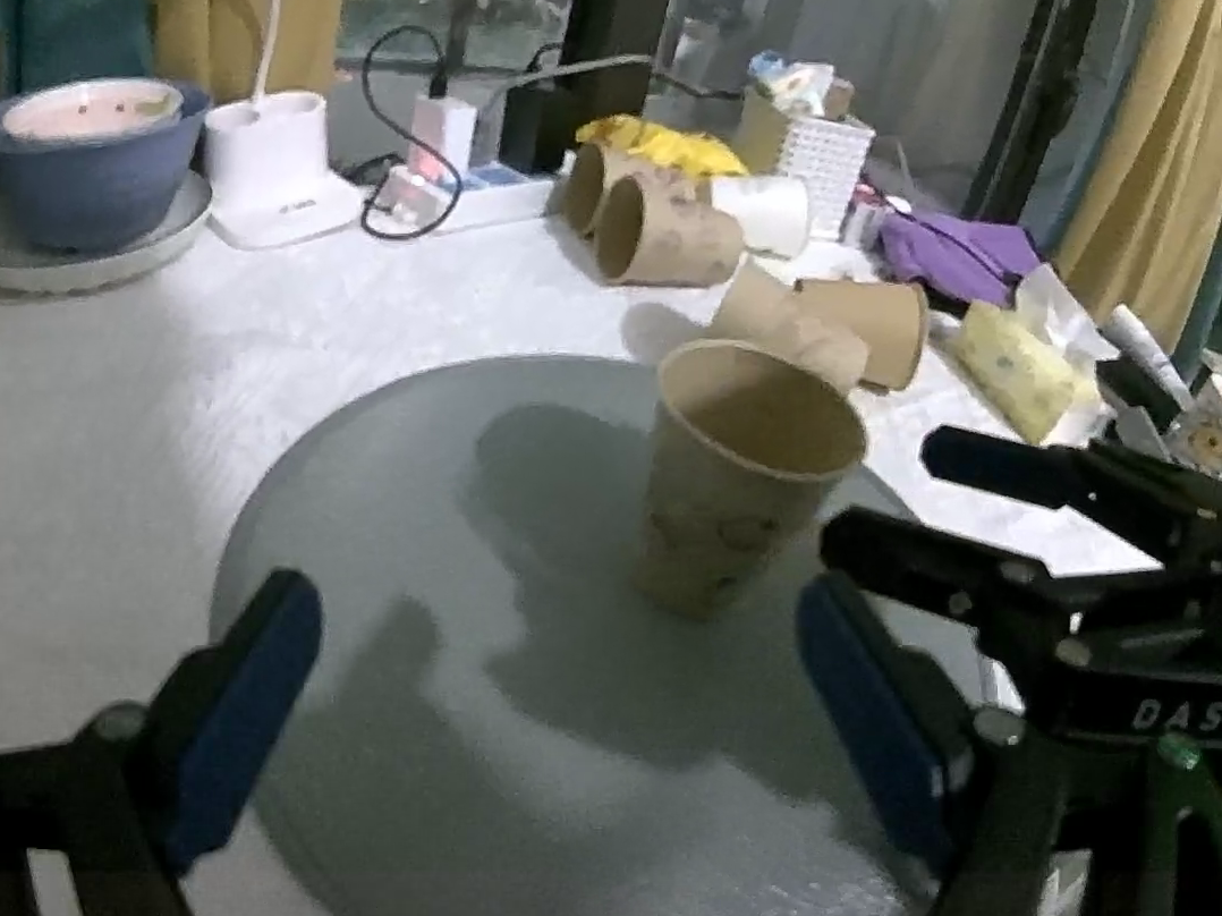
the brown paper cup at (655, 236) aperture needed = 6.2 cm.
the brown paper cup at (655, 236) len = 10.1 cm.
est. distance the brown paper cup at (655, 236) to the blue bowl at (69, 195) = 35.0 cm.
